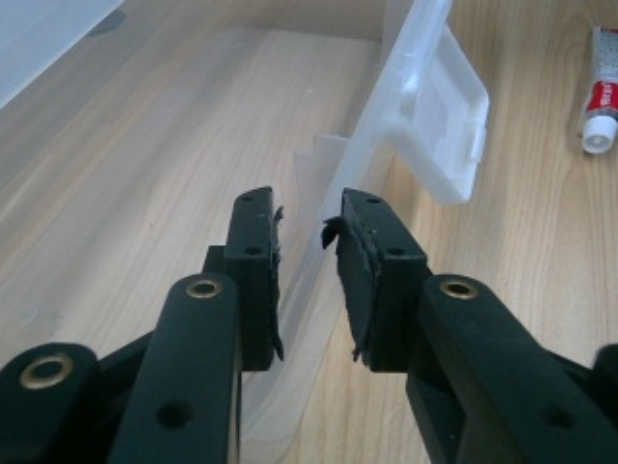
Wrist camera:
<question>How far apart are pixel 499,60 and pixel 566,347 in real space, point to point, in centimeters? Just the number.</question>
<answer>20.5</answer>
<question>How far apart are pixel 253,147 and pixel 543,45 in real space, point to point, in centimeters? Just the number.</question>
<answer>22.0</answer>
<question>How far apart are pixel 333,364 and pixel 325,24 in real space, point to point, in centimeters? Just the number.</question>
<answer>27.9</answer>
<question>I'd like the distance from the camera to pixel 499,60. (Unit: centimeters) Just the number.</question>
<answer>30.1</answer>
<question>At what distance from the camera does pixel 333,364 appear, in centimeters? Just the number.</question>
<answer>18.5</answer>
